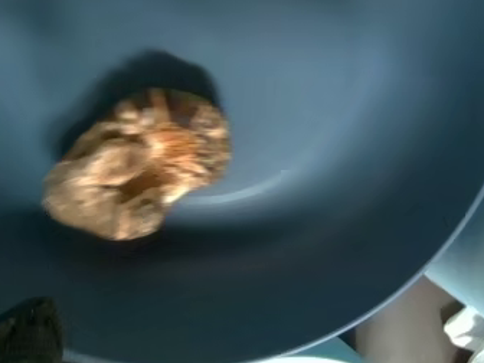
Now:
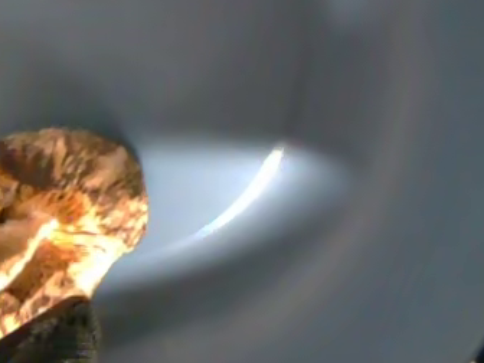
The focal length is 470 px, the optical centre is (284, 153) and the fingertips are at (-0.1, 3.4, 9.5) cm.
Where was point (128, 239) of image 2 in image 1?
[211, 178]
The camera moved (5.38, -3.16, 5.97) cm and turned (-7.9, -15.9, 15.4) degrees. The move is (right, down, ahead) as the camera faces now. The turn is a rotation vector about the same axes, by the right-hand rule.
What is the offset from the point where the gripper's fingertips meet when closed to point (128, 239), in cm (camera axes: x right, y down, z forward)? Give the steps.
Same point in image 1: (211, 178)
Lens distortion: small
With the camera's turn undone = (211, 178) rotated by (7.9, 15.9, -15.4) degrees = (341, 114)
Shift in x = 341 - 128 = 213 px
Pixels from centre = 341 - 284 = 57 px
Depth = (focal length * move right - pixels from centre * move ahead) / shift = (470 * 5.38 - 57 * 5.97) / 213 = (2528.6 - 340.29) / 213 = 2188.31 / 213 = 10.3 cm
Right of the camera = (x - centre x) * depth / focal length = (128 - 284) * 10.3 / 470 = -3.4 cm
Down from the camera = (y - centre y) * depth / focal length = (239 - 153) * 10.3 / 470 = 1.9 cm
Offset = (right, down, depth) - fingertips = (-3.4, 1.9, 10.3) - (-0.1, 3.4, 9.5) = (-3.3, -1.5, 0.8) cm
Between the fingers? maybe
